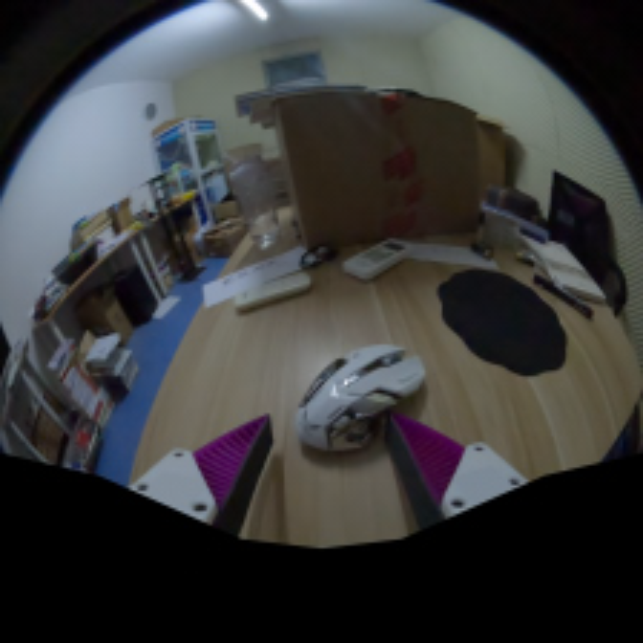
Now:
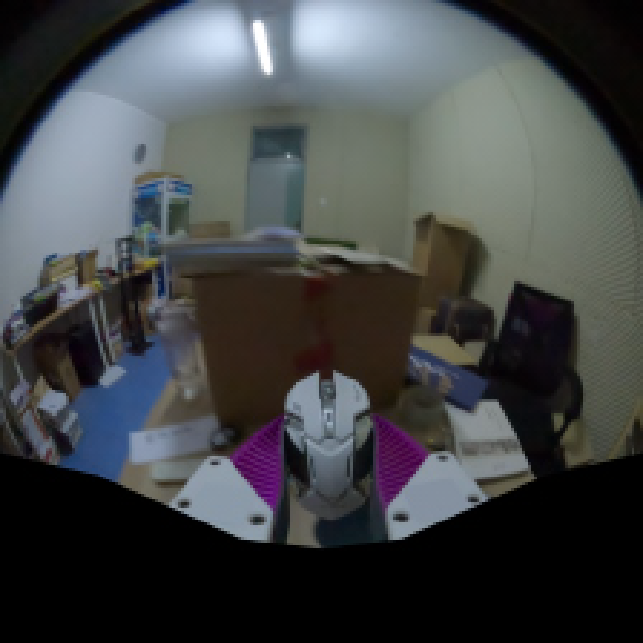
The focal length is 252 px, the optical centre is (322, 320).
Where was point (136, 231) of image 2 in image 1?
[166, 172]
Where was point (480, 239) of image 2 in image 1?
[514, 137]
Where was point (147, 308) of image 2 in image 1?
[193, 236]
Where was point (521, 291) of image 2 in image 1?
[560, 181]
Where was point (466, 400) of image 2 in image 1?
[538, 235]
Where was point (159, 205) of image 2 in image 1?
[185, 144]
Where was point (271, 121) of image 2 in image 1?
[281, 53]
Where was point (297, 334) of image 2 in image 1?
[382, 139]
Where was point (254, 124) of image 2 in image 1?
[263, 59]
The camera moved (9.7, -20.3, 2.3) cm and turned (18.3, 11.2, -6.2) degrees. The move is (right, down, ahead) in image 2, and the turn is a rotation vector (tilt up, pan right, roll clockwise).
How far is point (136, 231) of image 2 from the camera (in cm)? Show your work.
Same point in image 1: (166, 172)
Lens distortion: too large to triangulate
Depth by eye ≈ 245.7 cm
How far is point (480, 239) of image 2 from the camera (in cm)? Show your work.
Same point in image 1: (514, 137)
Lens distortion: too large to triangulate
Depth by eye ≈ 178.5 cm
